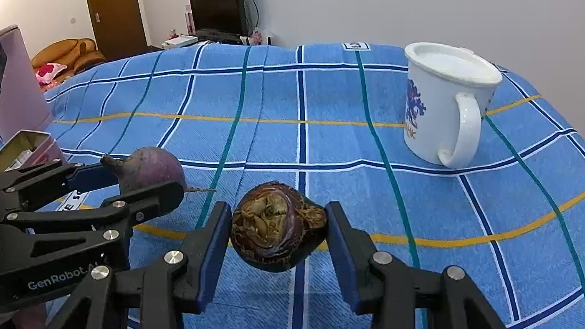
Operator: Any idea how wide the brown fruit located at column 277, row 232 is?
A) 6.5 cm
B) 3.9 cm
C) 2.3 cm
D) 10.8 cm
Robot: B
